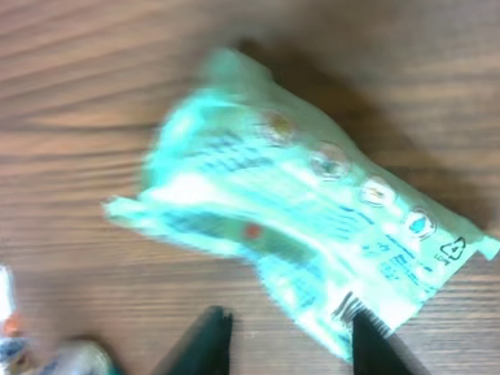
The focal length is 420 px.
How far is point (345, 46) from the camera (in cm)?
14.4
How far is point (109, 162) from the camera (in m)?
0.172
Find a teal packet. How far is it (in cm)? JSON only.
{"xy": [294, 222], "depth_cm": 13.8}
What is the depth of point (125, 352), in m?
0.217
